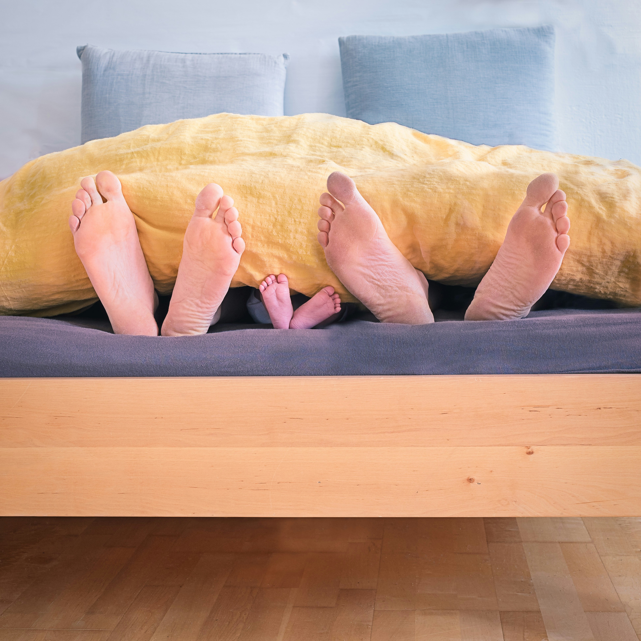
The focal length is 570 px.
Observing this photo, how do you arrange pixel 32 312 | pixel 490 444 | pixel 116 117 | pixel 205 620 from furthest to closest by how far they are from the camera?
pixel 116 117, pixel 32 312, pixel 205 620, pixel 490 444

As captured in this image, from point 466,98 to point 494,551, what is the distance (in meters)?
1.44

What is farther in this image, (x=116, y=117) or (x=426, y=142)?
(x=116, y=117)

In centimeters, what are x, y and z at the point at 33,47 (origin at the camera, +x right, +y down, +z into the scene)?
(-118, -112, 235)

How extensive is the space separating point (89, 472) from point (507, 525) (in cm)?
83

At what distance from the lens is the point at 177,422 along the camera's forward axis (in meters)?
0.75

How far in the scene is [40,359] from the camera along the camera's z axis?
31.4 inches

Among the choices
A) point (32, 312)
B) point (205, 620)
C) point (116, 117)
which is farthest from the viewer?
point (116, 117)

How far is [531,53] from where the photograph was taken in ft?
6.33

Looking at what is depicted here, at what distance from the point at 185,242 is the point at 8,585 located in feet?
2.19

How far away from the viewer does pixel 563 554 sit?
1048 mm

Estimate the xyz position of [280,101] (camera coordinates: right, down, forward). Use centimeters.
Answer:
(-15, -80, 208)

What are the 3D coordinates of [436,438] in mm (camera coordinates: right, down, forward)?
(148, 150, 726)

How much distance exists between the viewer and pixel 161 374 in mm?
782

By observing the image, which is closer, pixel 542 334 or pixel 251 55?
pixel 542 334

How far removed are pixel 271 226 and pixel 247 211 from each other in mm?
46

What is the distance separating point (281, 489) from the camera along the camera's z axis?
0.74 m

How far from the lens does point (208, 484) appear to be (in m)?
0.75

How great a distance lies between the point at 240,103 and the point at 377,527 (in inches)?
57.4

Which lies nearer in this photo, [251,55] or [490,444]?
[490,444]

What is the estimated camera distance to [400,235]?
918mm

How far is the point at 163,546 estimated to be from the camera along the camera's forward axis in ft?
3.62

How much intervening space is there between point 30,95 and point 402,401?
231cm
